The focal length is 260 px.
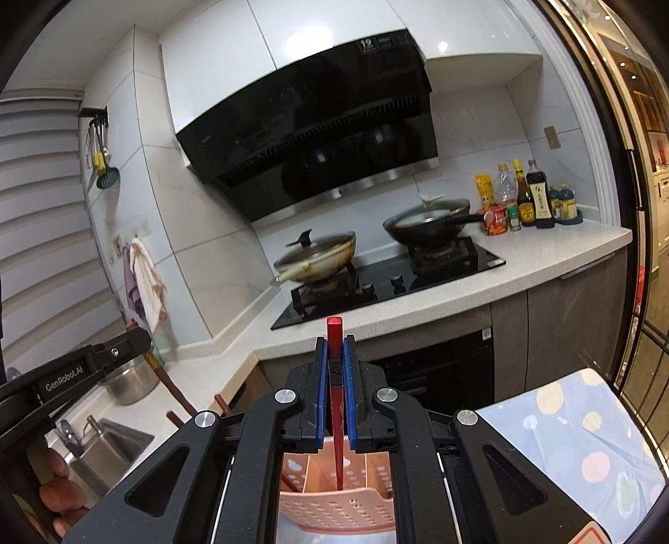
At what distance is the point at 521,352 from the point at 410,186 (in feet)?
2.63

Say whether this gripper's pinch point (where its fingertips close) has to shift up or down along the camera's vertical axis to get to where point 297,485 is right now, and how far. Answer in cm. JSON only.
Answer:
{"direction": "down", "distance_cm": 21.3}

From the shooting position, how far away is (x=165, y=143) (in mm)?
695

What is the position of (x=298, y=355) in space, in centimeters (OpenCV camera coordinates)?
(-10.6, 20.9, 71.3)

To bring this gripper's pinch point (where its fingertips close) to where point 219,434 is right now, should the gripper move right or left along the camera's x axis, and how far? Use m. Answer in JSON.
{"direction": "left", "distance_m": 0.034}

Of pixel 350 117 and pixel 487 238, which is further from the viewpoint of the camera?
pixel 487 238

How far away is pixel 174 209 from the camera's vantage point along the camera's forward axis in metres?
0.72

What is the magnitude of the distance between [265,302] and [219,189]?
1.772 feet

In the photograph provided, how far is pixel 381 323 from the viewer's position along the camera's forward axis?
631 millimetres

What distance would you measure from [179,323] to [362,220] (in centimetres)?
86.2

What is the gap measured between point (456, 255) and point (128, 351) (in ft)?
2.86

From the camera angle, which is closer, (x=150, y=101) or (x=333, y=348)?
(x=333, y=348)

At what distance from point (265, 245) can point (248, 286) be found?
0.29 m

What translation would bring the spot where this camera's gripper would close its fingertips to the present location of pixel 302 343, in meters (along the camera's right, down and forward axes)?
(-0.092, 0.131, 0.557)

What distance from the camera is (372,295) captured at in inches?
30.81

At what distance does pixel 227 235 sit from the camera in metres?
0.99

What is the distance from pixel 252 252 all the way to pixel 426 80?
1.01 m

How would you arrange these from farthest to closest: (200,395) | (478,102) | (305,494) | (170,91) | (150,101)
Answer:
1. (478,102)
2. (170,91)
3. (150,101)
4. (200,395)
5. (305,494)

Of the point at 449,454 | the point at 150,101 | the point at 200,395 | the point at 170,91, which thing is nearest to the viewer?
the point at 449,454

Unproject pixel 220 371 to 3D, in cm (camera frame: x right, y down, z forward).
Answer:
(-32.0, 25.2, 64.2)

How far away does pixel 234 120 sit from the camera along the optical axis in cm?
70.9

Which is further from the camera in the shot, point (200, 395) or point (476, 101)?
point (476, 101)

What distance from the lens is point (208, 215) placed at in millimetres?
901

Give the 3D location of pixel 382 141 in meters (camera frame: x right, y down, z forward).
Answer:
(0.178, -0.537, 0.885)

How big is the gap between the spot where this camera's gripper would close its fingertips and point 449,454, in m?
0.08

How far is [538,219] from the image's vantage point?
0.75 metres

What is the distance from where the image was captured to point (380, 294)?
2.518ft
